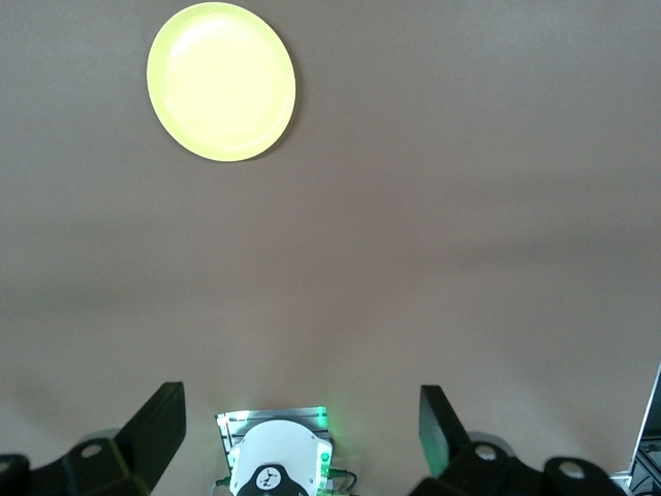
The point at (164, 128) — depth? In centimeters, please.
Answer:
53.5 cm
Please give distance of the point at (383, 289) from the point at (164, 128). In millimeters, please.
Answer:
390 mm
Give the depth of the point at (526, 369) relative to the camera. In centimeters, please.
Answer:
68.4 cm
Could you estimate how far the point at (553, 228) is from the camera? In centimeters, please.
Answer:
59.0 cm
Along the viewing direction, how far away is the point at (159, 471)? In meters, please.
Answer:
0.129 m
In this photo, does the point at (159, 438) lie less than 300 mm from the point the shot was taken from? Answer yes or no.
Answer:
Yes
